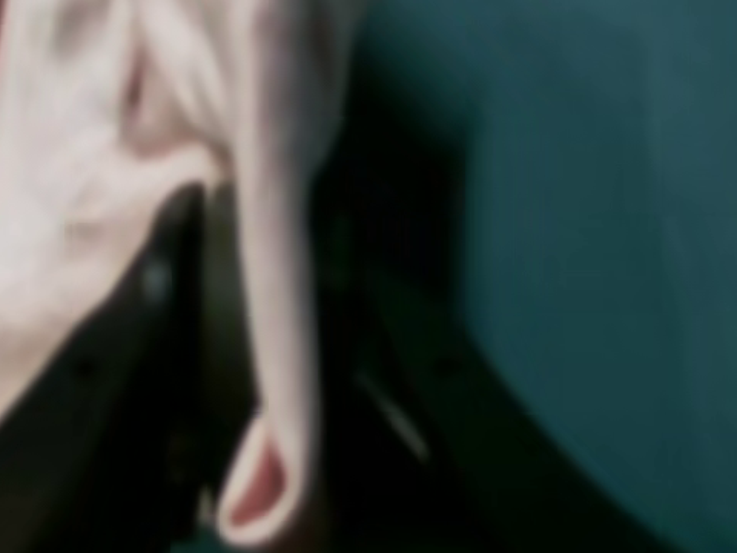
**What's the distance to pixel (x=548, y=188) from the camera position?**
I'd say 4.6 inches.

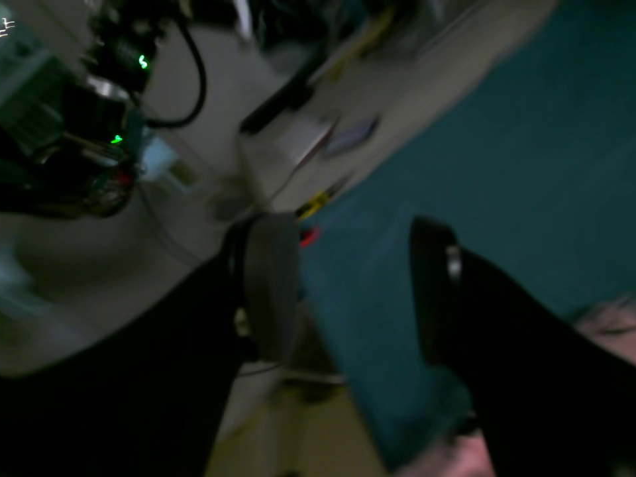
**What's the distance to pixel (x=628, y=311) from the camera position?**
I'd say 9.0 inches.

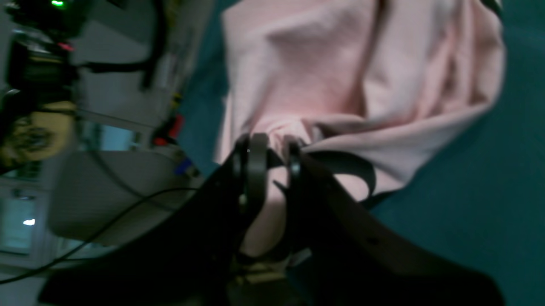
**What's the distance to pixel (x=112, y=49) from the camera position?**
I'd say 38.9 inches.

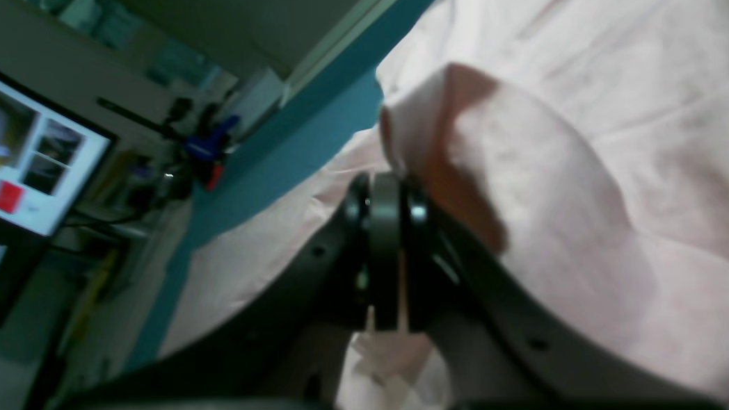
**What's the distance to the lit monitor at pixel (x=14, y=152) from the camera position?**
I'd say 28.5 inches.

